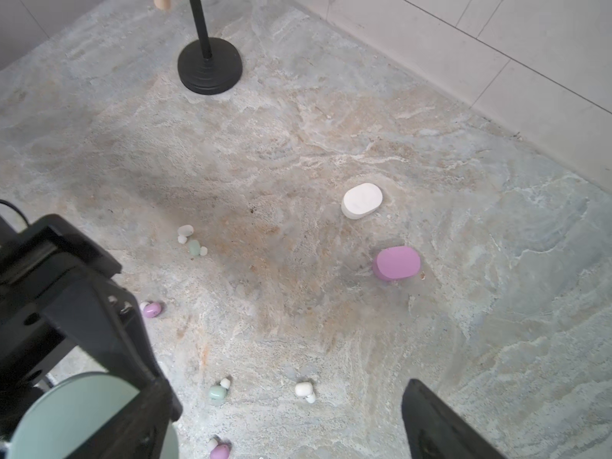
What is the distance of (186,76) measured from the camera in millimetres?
454

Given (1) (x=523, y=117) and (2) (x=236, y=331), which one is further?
(1) (x=523, y=117)

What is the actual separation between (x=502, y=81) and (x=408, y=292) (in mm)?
382

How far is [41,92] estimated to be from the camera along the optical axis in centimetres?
43.1

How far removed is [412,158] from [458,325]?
0.826 ft

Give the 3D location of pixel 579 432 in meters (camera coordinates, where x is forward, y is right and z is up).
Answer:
(0.341, 0.338, -0.235)

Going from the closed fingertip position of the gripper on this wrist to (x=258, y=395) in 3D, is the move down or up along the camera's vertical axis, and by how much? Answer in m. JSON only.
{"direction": "down", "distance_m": 0.136}

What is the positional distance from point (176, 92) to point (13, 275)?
45.1 cm

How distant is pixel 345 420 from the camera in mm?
307

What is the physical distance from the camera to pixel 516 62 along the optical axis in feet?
1.491

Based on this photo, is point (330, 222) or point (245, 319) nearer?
point (245, 319)

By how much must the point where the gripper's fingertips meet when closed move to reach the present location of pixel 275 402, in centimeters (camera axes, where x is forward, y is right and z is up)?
(21.2, -3.0, -14.3)

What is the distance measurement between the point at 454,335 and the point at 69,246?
418mm

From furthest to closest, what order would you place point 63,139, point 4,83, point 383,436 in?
point 4,83
point 63,139
point 383,436

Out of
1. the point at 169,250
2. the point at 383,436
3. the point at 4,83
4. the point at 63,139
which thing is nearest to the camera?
the point at 383,436

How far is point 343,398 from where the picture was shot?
315 millimetres

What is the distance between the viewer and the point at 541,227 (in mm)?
436

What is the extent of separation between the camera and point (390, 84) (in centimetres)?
50.7

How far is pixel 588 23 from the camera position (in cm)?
38.7

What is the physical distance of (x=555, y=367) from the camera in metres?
0.363

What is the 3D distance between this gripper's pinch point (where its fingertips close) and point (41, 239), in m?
0.125

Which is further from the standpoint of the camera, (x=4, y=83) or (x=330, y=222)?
(x=4, y=83)

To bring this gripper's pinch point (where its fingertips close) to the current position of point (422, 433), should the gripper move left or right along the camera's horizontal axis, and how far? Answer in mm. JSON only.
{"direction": "right", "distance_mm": 44}

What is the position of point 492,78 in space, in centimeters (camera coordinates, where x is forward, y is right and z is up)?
(48.8, 31.6, 24.0)

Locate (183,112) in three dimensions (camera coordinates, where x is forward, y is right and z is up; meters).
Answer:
(0.444, -0.217, 0.191)

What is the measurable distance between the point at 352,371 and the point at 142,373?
0.914 ft

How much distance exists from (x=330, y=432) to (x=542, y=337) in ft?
1.031
